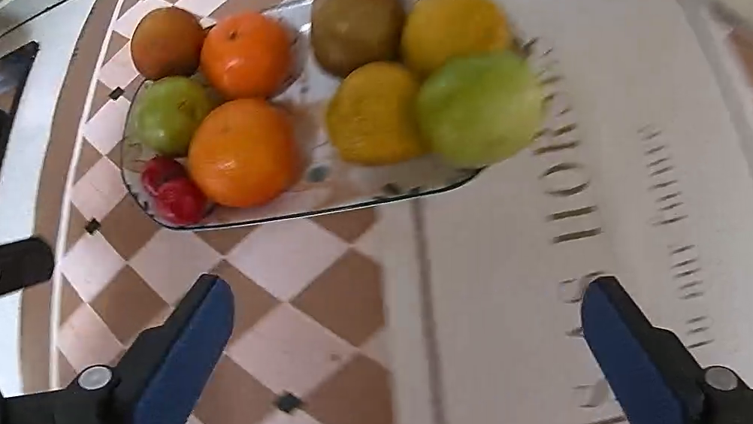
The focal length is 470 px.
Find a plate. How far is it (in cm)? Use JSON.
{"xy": [331, 186], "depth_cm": 26.9}
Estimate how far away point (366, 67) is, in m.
0.24
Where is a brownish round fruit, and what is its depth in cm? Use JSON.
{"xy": [164, 46], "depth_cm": 27.0}
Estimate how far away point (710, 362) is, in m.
0.20
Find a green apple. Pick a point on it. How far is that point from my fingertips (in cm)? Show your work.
Where the fingertips would meet: at (410, 279), depth: about 12.9 cm
Green apple: at (482, 104), depth: about 20.4 cm
Forward = object depth - fingertip depth = 20.4 - 12.9 = 7.5 cm
Right of the fingertips: about 3.3 cm
Down from the fingertips: about -5.7 cm
Straight-line distance = sqrt(forward^2 + right^2 + down^2) = sqrt(7.5^2 + 3.3^2 + (-5.7)^2) = 10.0 cm
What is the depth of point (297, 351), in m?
0.24
